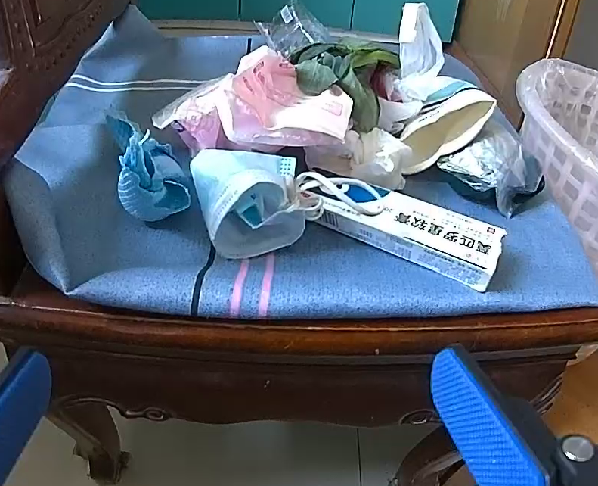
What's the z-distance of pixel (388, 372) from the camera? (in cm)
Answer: 27.0 cm
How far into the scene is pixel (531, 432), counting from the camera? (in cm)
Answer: 7.8 cm
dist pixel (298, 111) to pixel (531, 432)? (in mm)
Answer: 223 mm
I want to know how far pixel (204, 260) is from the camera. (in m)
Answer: 0.261 m
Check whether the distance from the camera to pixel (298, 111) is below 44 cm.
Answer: yes
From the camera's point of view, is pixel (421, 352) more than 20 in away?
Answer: no
